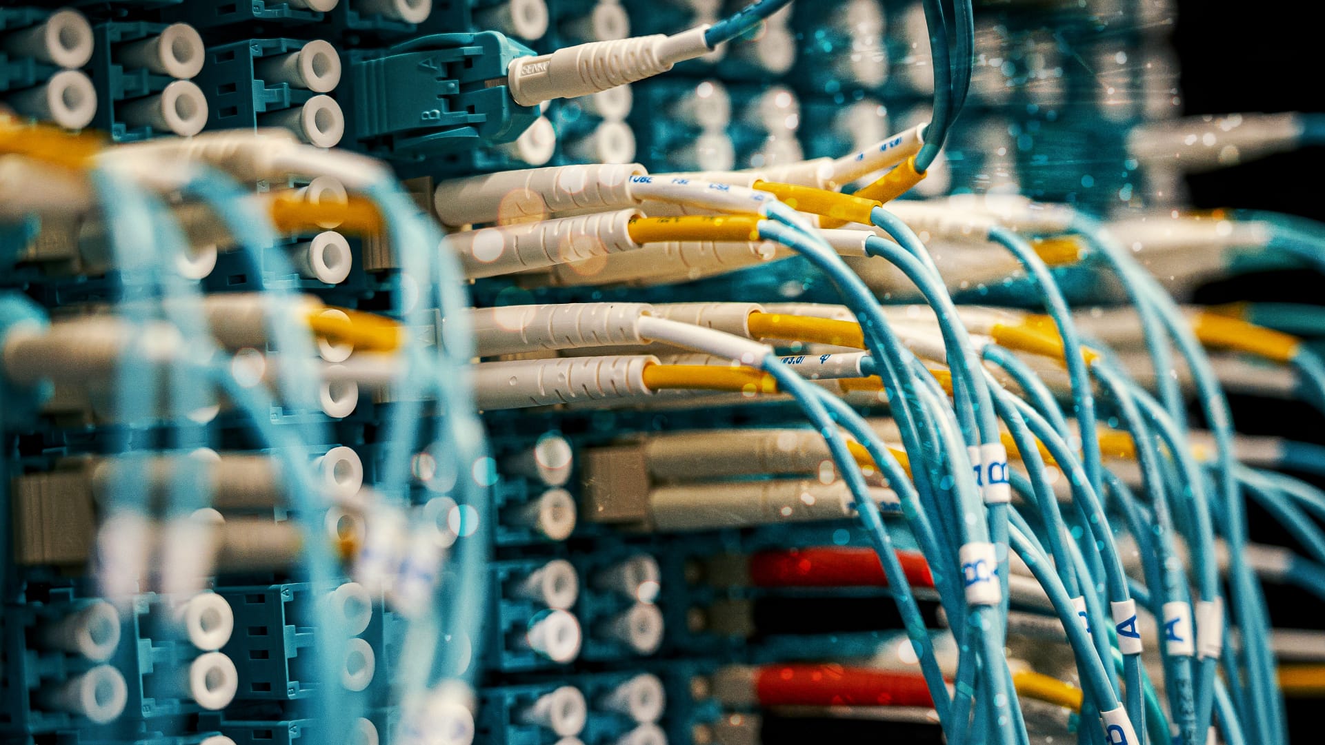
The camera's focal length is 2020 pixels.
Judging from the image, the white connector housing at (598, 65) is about 3 centimeters long.
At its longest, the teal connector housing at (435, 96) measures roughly 3 centimeters.
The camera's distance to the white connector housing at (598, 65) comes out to 31 centimeters.
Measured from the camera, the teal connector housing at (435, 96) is 31 centimeters away.
